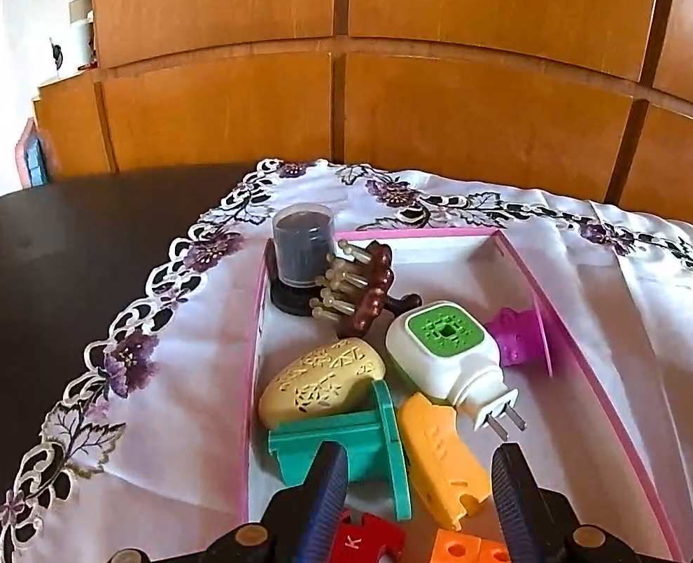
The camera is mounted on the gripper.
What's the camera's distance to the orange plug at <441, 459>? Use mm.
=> 181 millimeters.
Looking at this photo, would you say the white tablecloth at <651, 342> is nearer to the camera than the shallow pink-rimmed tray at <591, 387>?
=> No.
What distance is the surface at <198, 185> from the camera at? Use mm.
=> 515 millimeters.
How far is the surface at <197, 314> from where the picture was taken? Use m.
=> 0.315 meters.
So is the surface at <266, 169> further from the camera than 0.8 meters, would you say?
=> No.
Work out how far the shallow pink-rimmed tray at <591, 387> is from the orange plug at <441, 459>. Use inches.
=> 3.9 inches.
